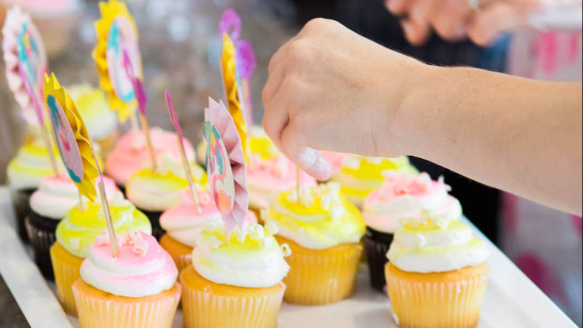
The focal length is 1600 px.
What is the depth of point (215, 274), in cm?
102.8
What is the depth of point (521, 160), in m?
0.794
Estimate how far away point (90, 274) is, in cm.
100.7
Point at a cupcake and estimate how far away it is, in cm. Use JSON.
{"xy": [126, 296], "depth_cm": 99.5}
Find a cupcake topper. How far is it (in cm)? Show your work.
Position in the image: (77, 148)
Endpoints: (47, 76), (117, 254)
Span in pixels = √((117 − 47)² + (254 − 76)²) = 191 px
True span ≈ 11.8 cm
Distance from the camera = focal length × true span ÷ span in pixels = 1600 × 11.8 ÷ 191 = 98.8 cm
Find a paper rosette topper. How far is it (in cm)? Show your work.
Position in the image: (225, 164)
Endpoints: (212, 98), (235, 227)
Span in pixels = √((235 − 212)² + (227 − 98)²) = 131 px
True span ≈ 8.0 cm
Distance from the camera = focal length × true span ÷ span in pixels = 1600 × 8.0 ÷ 131 = 97.7 cm
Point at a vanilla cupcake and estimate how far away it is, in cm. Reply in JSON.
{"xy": [233, 286], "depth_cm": 101.9}
